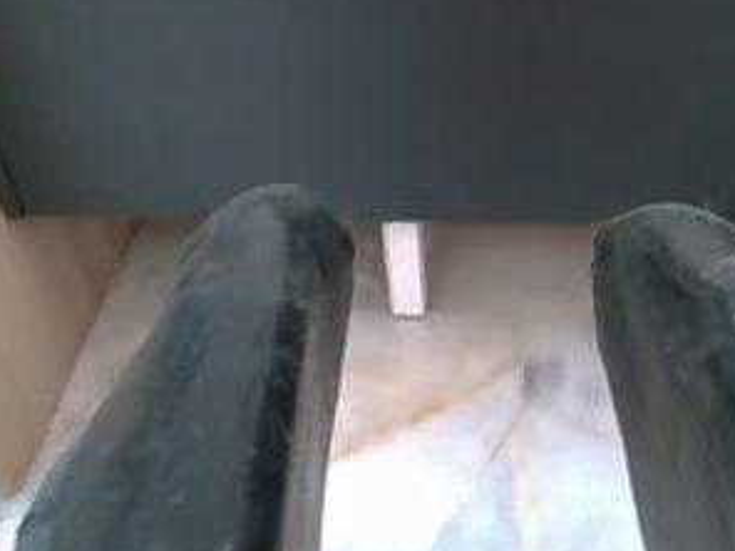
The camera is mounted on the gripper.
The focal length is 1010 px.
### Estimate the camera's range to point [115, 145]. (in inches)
35.1

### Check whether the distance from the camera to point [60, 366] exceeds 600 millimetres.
yes

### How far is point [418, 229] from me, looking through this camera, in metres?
1.024

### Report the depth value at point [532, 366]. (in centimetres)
103.7

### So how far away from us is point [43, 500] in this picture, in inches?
2.7

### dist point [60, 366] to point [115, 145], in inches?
11.6

